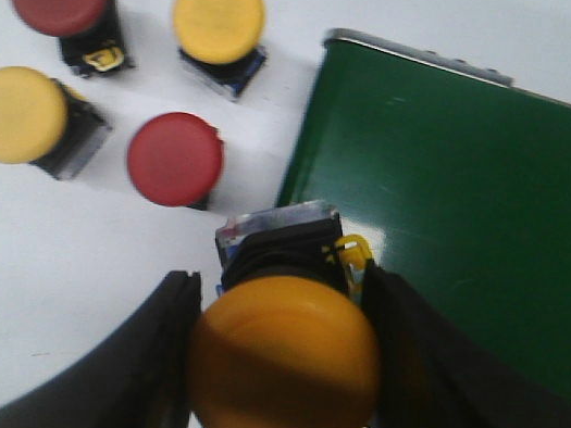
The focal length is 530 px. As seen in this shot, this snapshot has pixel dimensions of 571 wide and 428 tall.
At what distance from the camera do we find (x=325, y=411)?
0.101 meters

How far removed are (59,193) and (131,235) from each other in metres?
0.043

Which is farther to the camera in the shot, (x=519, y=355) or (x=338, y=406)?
(x=519, y=355)

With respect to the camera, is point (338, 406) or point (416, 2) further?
point (416, 2)

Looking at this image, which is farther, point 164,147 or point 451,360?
point 164,147

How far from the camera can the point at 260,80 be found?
28.8cm

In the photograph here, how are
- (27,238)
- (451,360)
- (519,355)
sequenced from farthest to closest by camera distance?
(27,238) → (519,355) → (451,360)

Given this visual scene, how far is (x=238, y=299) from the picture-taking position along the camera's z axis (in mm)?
105

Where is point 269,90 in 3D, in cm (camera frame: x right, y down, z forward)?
(-0.9, -6.7, 28.8)

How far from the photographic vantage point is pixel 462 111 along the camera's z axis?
22.3 centimetres

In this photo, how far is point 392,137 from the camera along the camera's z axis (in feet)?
0.726

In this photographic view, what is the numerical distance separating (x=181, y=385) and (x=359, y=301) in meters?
0.055

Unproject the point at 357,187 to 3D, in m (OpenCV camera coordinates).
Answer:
(0.030, -0.011, 0.220)

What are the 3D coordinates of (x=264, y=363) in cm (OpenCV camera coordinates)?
(-0.4, 2.8, 10.0)

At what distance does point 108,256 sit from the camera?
28.1 centimetres

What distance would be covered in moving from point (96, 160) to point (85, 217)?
0.101 feet

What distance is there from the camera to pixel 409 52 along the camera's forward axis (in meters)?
0.221

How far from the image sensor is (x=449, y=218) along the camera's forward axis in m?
0.223

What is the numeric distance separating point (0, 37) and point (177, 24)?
0.417ft

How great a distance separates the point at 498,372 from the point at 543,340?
166mm

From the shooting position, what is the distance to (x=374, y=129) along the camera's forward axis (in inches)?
8.69

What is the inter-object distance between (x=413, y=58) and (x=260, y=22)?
65 mm

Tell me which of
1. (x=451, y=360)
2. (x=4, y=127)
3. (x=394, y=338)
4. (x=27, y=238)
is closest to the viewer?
(x=451, y=360)
